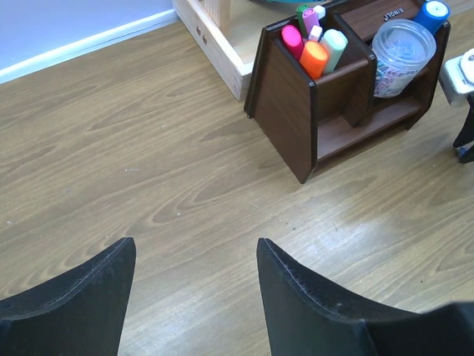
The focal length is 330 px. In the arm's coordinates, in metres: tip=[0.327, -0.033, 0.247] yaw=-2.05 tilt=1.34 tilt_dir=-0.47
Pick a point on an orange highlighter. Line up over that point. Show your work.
Orange highlighter: at (313, 58)
Going straight down, the gripper lands at: (207, 316)
Error right in the picture ≈ 0.104 m
Error up in the picture ≈ 0.210 m
Picture right, in the arm's axes = (cos(yaw), sin(yaw)) = (cos(-2.05), sin(-2.05)) = (-0.461, -0.887)
Picture up, in the arm's axes = (-sin(yaw), cos(yaw)) = (0.887, -0.461)
Move = error right * picture right + error up * picture up = 0.104 * (-0.461, -0.887) + 0.210 * (0.887, -0.461) = (0.138, -0.189) m
Target = tip + move = (0.327, -0.033) + (0.138, -0.189) = (0.465, -0.222) m
Length of the move = sqrt(0.138^2 + (-0.189)^2) = 0.234 m
Lined up before moving (within 0.02 m)? 0.234 >= 0.02, so no
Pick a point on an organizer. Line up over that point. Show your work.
Organizer: at (313, 120)
Going straight down, the gripper lands at: (207, 316)
Error right in the picture ≈ 0.112 m
Error up in the picture ≈ 0.179 m
Picture right, in the arm's axes = (cos(yaw), sin(yaw)) = (cos(-2.05), sin(-2.05)) = (-0.461, -0.887)
Picture up, in the arm's axes = (-sin(yaw), cos(yaw)) = (0.887, -0.461)
Move = error right * picture right + error up * picture up = 0.112 * (-0.461, -0.887) + 0.179 * (0.887, -0.461) = (0.107, -0.182) m
Target = tip + move = (0.327, -0.033) + (0.107, -0.182) = (0.434, -0.215) m
Length of the move = sqrt(0.107^2 + (-0.182)^2) = 0.211 m
Lined up before moving (within 0.02 m)? 0.211 >= 0.02, so no
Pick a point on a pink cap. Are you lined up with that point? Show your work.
Pink cap: at (291, 35)
Going straight down, the gripper lands at: (207, 316)
Error right in the picture ≈ 0.087 m
Error up in the picture ≈ 0.246 m
Picture right, in the arm's axes = (cos(yaw), sin(yaw)) = (cos(-2.05), sin(-2.05)) = (-0.461, -0.887)
Picture up, in the arm's axes = (-sin(yaw), cos(yaw)) = (0.887, -0.461)
Move = error right * picture right + error up * picture up = 0.087 * (-0.461, -0.887) + 0.246 * (0.887, -0.461) = (0.178, -0.191) m
Target = tip + move = (0.327, -0.033) + (0.178, -0.191) = (0.505, -0.224) m
Length of the move = sqrt(0.178^2 + (-0.191)^2) = 0.261 m
Lined up (within 0.02 m)? 0.261 >= 0.02, so no
